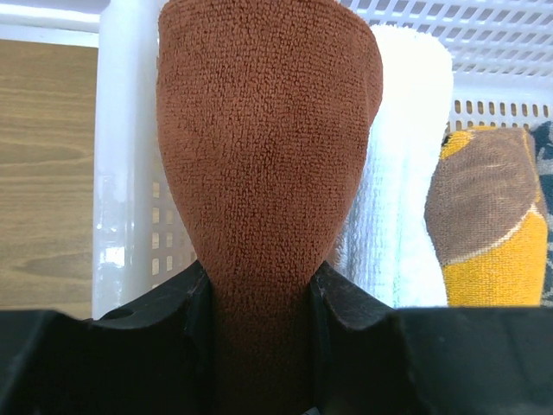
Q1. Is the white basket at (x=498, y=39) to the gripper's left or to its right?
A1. Looks like right.

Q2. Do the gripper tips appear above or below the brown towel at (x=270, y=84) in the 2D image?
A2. The gripper tips appear below the brown towel at (x=270, y=84) in the 2D image.

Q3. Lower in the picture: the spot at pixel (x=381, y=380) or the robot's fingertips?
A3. The spot at pixel (x=381, y=380) is lower in the picture.

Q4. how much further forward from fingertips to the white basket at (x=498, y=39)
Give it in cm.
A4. 13.0 cm.

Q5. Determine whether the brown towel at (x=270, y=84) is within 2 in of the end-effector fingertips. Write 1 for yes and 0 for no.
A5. 0

